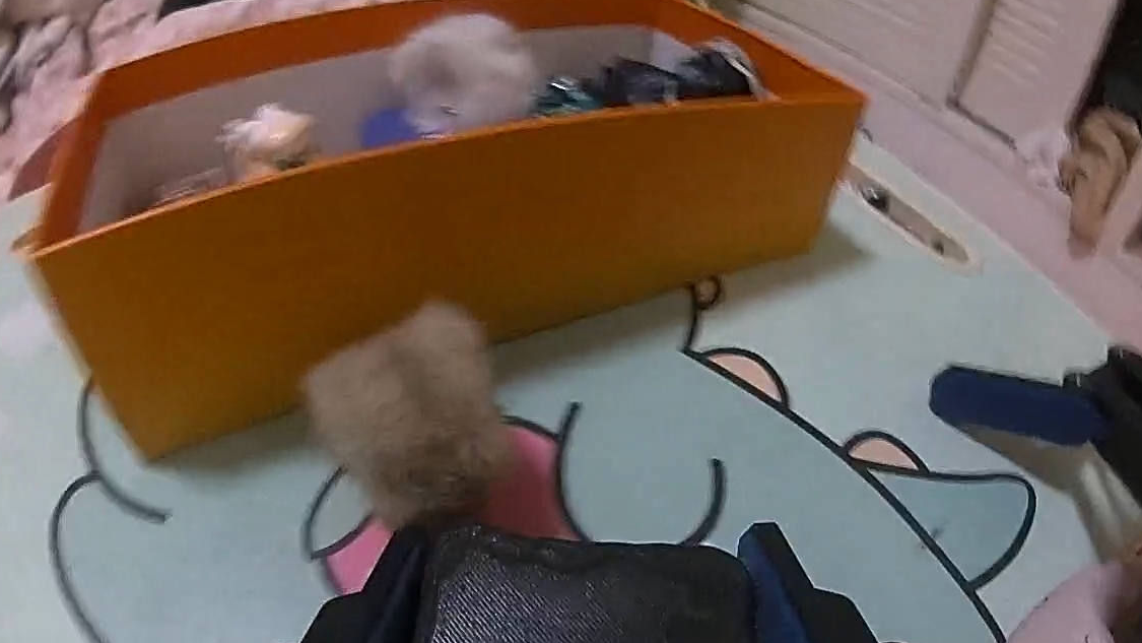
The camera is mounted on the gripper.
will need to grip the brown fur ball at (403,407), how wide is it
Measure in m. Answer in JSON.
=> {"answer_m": 0.030}
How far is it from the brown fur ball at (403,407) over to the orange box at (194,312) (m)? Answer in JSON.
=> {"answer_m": 0.058}
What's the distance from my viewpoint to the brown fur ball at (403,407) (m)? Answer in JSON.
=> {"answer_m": 0.101}
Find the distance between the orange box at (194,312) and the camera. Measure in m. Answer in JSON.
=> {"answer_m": 0.114}
